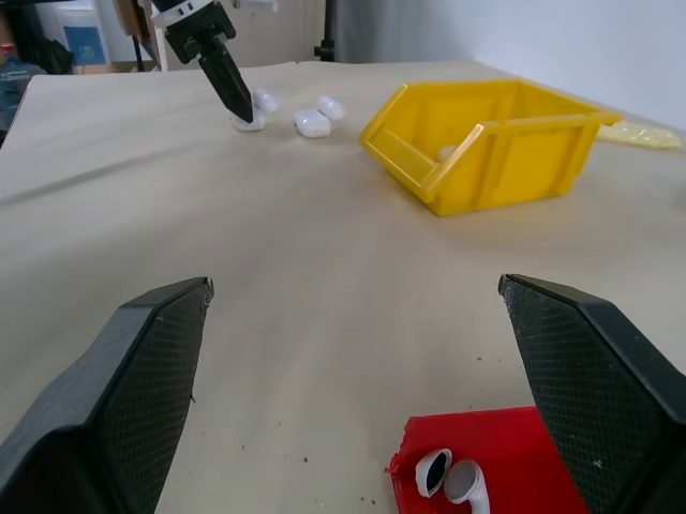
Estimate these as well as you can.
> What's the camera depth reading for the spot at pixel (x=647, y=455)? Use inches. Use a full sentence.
The camera depth at the spot at pixel (x=647, y=455) is 2.3 in.
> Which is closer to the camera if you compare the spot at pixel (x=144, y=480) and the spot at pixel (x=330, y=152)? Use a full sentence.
Out of the spot at pixel (x=144, y=480) and the spot at pixel (x=330, y=152), closest to the camera is the spot at pixel (x=144, y=480).
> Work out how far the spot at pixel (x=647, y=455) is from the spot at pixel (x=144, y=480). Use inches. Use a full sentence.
The estimated distance from the spot at pixel (x=144, y=480) to the spot at pixel (x=647, y=455) is 2.9 in.
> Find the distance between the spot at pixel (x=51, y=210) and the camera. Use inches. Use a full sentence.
From the lens, the spot at pixel (x=51, y=210) is about 13.2 in away.
